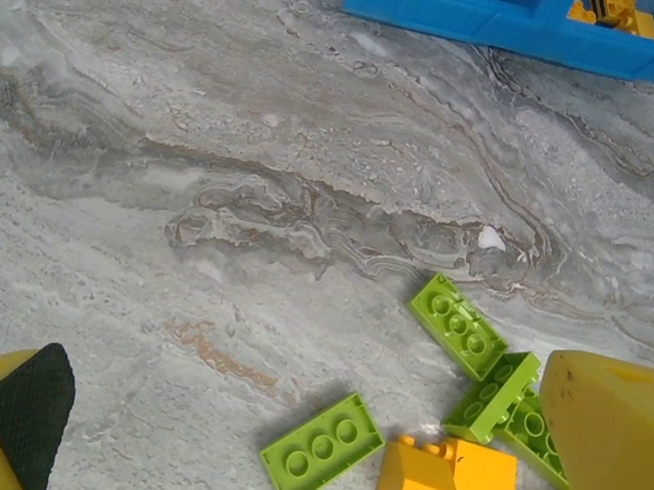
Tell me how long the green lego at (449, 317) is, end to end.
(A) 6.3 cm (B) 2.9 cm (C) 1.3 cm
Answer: A
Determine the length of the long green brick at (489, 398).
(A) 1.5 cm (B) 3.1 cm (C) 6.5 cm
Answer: C
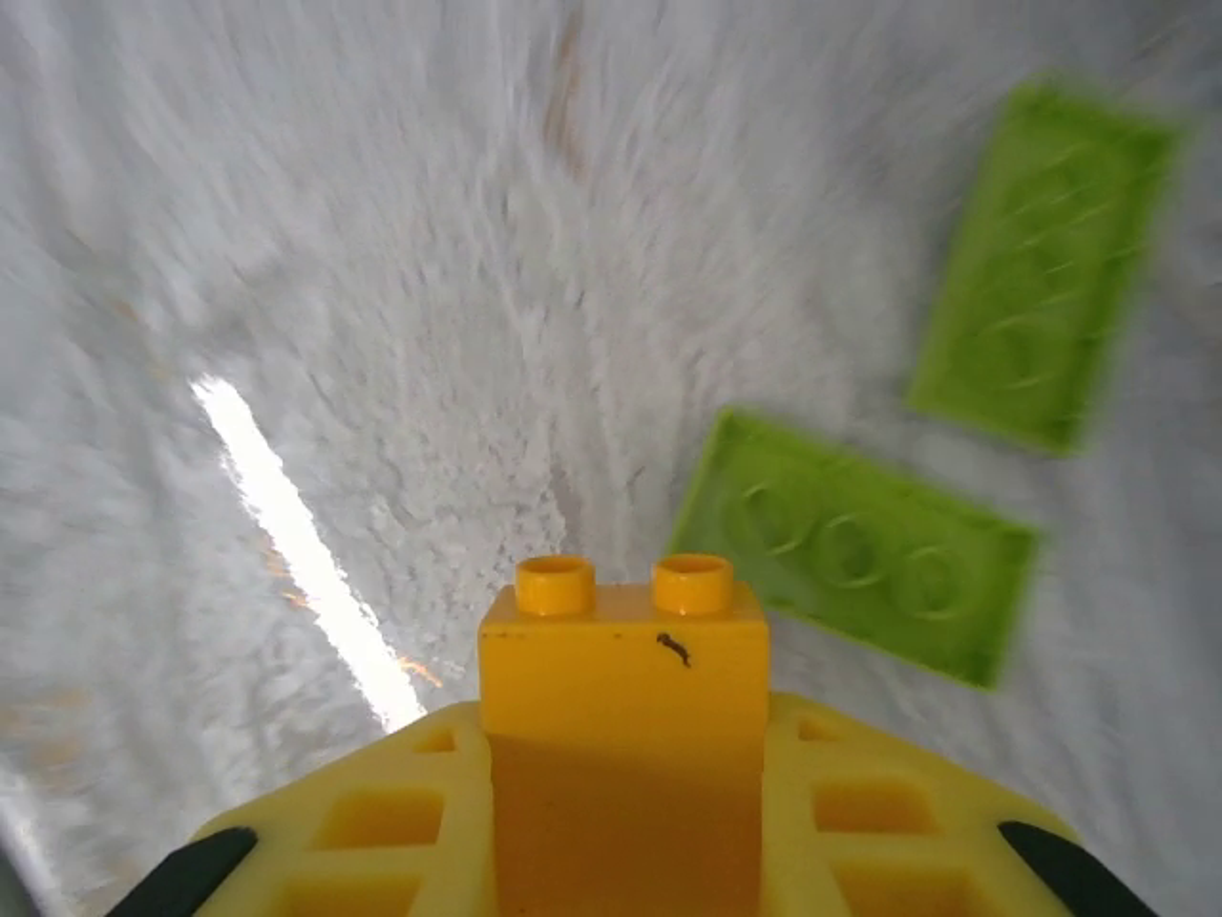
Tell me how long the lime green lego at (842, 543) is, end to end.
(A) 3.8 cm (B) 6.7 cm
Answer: B
